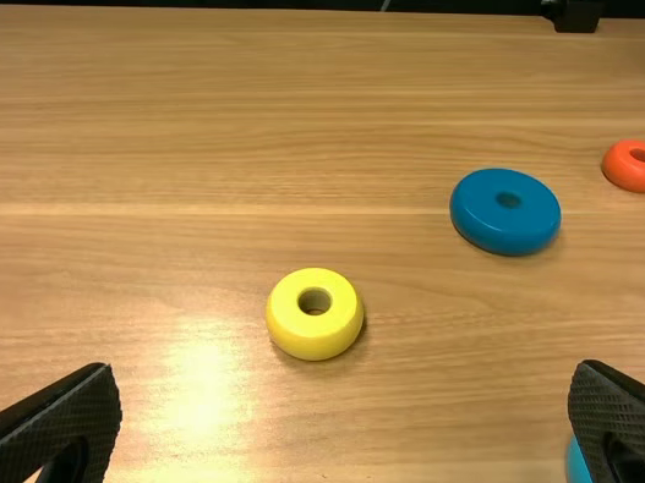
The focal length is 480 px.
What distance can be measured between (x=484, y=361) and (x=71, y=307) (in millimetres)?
213

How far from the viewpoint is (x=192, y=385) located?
22.5 cm

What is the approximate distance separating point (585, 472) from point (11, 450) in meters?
0.20

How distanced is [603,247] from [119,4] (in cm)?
56.8

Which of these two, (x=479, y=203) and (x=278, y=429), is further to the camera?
(x=479, y=203)

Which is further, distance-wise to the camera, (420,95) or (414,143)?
(420,95)

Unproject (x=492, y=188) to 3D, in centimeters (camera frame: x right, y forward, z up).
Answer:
(10.7, 29.7, 3.3)

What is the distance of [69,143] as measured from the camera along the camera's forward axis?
1.179 ft

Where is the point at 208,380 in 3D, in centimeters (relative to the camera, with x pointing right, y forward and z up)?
(-5.3, 22.7, -6.5)

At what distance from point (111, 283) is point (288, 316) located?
10.7 centimetres

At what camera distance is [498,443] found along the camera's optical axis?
205mm

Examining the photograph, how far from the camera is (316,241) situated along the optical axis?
29.0 cm

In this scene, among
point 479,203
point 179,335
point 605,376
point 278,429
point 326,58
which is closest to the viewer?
point 605,376

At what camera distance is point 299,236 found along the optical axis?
0.961 feet

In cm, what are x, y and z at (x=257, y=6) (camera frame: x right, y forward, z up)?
(-7.7, 55.9, 27.8)

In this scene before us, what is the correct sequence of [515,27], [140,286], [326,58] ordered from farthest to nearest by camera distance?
[515,27] → [326,58] → [140,286]

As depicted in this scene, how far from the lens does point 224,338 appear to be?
0.24 meters

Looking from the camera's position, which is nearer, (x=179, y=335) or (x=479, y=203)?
(x=179, y=335)

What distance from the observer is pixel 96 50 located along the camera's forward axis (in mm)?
471

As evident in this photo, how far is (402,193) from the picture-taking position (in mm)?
322

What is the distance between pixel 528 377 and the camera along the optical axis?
22.7 cm

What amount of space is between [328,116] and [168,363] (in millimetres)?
238

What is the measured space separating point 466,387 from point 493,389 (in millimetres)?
13
